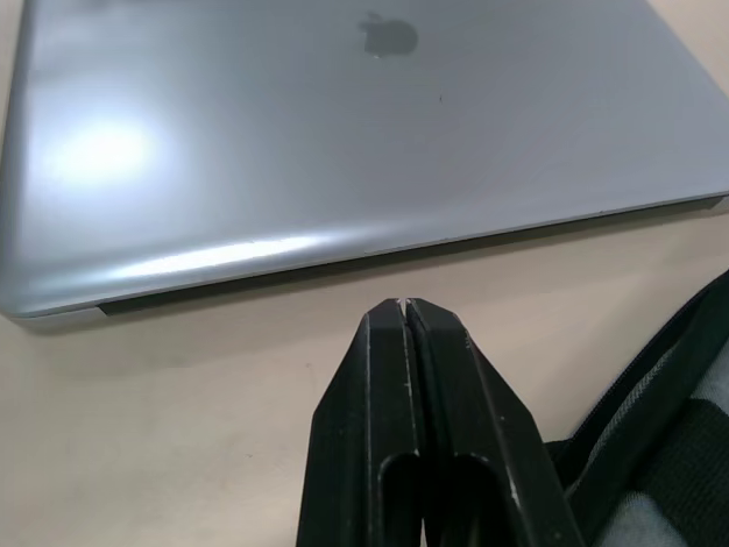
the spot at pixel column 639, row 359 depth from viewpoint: 16 cm
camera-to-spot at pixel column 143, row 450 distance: 13 cm
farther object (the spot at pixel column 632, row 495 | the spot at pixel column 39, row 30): the spot at pixel column 39, row 30
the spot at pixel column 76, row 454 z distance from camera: 13 cm
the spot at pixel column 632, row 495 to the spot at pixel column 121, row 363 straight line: 15 cm
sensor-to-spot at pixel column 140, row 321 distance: 15 cm
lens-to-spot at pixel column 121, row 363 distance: 14 cm
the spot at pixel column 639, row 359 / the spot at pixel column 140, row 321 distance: 17 cm
